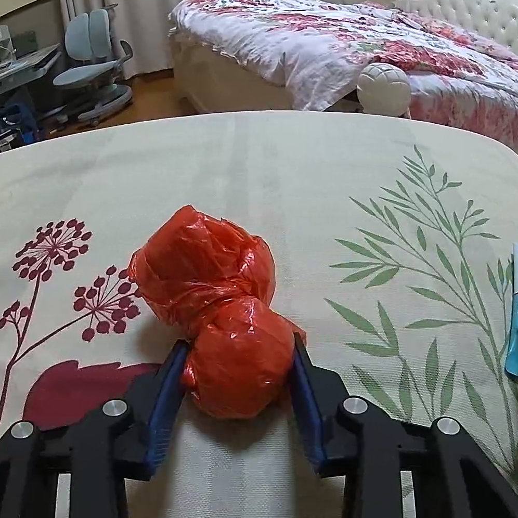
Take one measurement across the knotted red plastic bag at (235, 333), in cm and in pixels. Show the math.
Actual span ≈ 6.8 cm
Endpoints: (175, 213), (270, 402)
Span in the image = √((270 − 175)² + (402 − 213)²) = 212 px
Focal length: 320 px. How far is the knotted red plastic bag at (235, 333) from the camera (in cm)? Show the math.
Distance from the camera = focal length × actual span / span in the image = 320 × 6.8 / 212 = 10.3 cm
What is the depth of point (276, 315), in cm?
10.3
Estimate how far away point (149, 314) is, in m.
0.141
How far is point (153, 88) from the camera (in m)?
2.152
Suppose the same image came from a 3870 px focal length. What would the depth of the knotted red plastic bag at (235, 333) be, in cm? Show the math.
Distance from the camera = focal length × actual span / span in the image = 3870 × 6.8 / 212 = 124.1 cm
